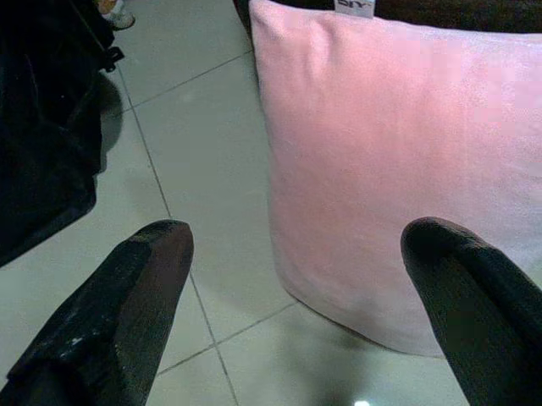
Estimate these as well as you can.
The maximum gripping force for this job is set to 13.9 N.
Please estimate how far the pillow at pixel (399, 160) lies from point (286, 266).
About 21.9 centimeters apart.
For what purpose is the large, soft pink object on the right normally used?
Resting or supporting the body
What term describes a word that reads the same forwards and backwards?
A palindrome
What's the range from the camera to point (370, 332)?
The camera is 39.6 centimeters from point (370, 332).
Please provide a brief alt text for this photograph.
A pink pillow stands on a pale floor, with two dark gripper fingers in the foreground.
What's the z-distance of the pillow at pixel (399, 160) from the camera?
Maybe 22.5 centimeters.
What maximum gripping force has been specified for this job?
The maximum gripping force is set to 13.9 N.
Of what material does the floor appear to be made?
Glossy ceramic or stone tiles
